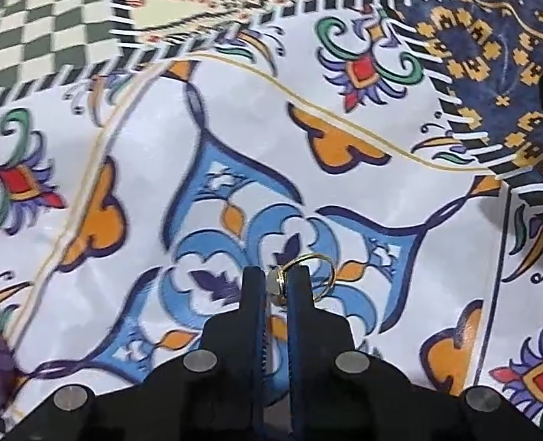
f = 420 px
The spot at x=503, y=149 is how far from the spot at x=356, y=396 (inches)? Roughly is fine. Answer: Around 5 inches, point to point.
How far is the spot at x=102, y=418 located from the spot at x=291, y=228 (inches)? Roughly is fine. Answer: I get 3 inches.
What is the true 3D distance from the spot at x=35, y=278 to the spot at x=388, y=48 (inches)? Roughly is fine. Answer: That's roughly 6 inches.
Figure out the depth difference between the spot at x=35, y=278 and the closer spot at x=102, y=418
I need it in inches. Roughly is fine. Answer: Close to 2 inches.
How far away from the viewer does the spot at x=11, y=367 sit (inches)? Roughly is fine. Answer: About 4 inches from the camera.
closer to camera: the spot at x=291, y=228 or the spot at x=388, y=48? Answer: The spot at x=291, y=228, it seems.
